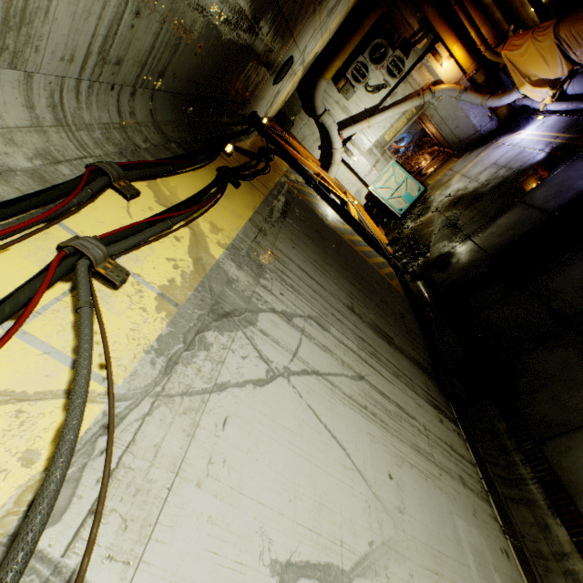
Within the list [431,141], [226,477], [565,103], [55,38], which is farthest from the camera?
[431,141]

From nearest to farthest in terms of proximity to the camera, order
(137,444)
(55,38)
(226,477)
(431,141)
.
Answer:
(137,444), (226,477), (55,38), (431,141)

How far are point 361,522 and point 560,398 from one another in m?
4.50

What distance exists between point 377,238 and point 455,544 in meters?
9.13

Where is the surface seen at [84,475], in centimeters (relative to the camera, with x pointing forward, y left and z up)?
(123, 87, -78)

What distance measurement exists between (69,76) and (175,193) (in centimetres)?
117

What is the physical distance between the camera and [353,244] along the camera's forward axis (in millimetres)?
7535

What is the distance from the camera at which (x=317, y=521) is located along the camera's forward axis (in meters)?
1.84

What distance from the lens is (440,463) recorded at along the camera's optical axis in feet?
11.2

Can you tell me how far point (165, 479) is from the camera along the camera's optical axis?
1.42m

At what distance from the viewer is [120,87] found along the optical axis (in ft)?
9.57

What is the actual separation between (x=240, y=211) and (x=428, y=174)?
1311 centimetres

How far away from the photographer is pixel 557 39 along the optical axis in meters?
7.82

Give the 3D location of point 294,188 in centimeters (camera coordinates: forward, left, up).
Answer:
(697, -8, 247)

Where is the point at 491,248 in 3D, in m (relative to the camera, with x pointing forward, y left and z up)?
(7.83, -5.37, 1.16)

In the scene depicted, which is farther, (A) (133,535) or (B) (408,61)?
(B) (408,61)

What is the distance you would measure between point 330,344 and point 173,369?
6.44 feet

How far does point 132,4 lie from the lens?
2.36 meters

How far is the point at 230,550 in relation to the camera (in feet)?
4.67

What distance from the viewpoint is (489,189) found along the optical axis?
31.5 ft

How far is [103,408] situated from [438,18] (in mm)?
14901

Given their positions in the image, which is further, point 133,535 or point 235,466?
point 235,466

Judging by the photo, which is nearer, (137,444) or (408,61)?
(137,444)
